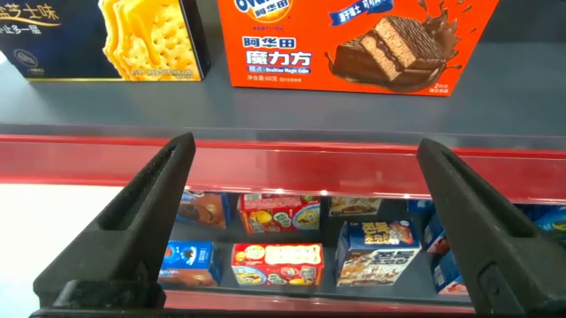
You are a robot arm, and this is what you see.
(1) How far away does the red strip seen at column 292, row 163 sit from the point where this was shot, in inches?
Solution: Maybe 8.4 inches.
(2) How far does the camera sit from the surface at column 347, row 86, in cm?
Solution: It's roughly 23.9 centimetres from the lens.
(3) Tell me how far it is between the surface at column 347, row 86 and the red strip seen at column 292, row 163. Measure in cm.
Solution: approx 8.3 centimetres
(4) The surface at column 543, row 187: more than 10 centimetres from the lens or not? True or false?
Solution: true
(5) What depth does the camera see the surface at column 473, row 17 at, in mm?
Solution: Close to 196 millimetres.
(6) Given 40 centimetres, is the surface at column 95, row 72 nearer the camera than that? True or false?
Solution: true
